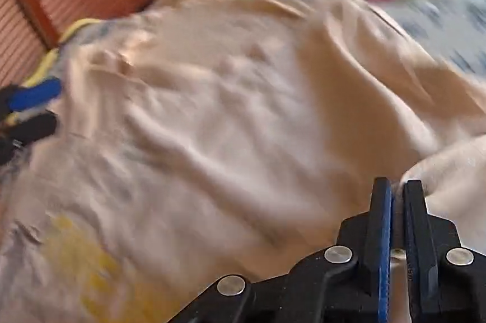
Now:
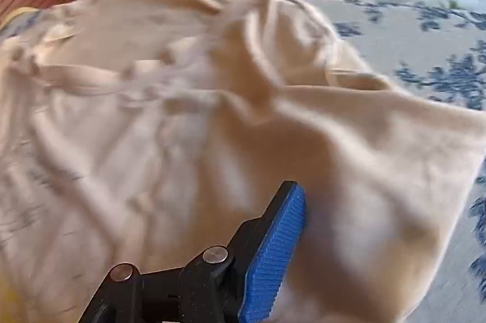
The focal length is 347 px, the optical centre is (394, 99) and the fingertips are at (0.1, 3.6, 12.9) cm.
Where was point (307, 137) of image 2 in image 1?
[389, 126]
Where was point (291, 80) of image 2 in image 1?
[376, 76]
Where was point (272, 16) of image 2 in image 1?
[349, 19]
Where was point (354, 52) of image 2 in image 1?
[420, 49]
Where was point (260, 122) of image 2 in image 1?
[349, 111]
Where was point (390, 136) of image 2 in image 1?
[460, 127]
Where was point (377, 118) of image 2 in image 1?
[449, 110]
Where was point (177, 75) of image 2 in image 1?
[272, 70]
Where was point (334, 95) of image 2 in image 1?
[412, 90]
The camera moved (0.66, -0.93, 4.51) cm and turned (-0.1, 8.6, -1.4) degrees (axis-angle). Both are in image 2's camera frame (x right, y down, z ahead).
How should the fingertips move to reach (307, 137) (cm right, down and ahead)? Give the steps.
Match in image 1: (389, 126)
Lens distortion: too large to triangulate
Depth by eye ≈ 13.8 cm
Right of the camera ≈ -3.6 cm
Down from the camera ≈ 1.6 cm
From the fingertips = (right, down, depth) - fingertips = (-3.6, 1.6, 13.8) - (0.1, 3.6, 12.9) = (-3.7, -2.0, 0.9) cm
Would the fingertips close on that exact spot? maybe
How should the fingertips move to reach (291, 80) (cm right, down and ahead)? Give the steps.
Match in image 1: (376, 76)
Lens distortion: too large to triangulate
Depth by eye ≈ 15.9 cm
Right of the camera ≈ -4.9 cm
Down from the camera ≈ -0.9 cm
From the fingertips = (right, down, depth) - fingertips = (-4.9, -0.9, 15.9) - (0.1, 3.6, 12.9) = (-5.0, -4.5, 3.0) cm
Would the fingertips close on that exact spot? no
